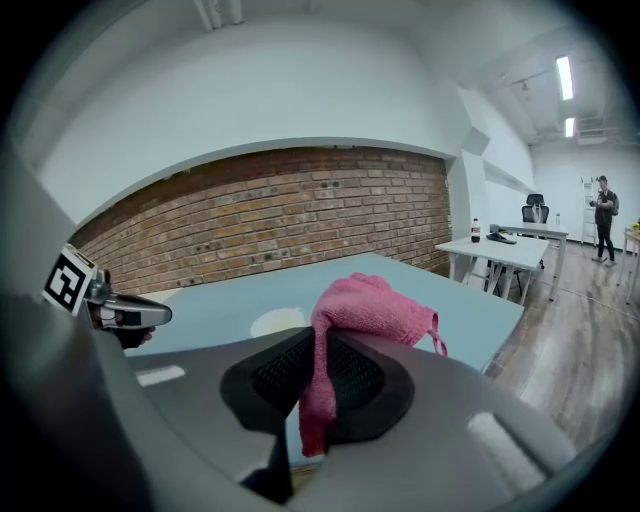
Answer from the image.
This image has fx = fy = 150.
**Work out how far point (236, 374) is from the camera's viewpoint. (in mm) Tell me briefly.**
Looks like 46 mm.

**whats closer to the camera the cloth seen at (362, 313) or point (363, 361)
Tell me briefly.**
Point (363, 361) is nearer.

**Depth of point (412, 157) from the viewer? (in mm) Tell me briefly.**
Roughly 882 mm.

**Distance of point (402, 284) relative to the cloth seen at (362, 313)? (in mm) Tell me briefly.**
It comes to 405 mm.

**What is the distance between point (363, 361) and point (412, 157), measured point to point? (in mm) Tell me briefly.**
Just about 1274 mm.

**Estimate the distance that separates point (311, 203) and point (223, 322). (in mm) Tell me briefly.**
684 mm

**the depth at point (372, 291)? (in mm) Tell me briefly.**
Roughly 105 mm from the viewpoint.

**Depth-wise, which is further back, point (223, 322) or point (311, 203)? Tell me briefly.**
Point (311, 203) is farther.

